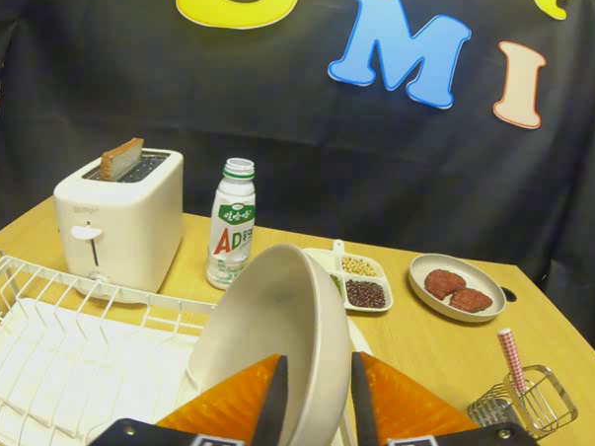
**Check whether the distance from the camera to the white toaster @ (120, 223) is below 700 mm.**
Yep

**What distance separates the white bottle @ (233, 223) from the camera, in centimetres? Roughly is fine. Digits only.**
38

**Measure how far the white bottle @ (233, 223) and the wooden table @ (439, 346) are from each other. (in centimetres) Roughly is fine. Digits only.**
34

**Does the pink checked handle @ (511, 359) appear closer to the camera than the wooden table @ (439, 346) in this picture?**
Yep

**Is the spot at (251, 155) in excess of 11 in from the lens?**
Yep

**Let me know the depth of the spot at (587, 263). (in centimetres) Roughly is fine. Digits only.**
68

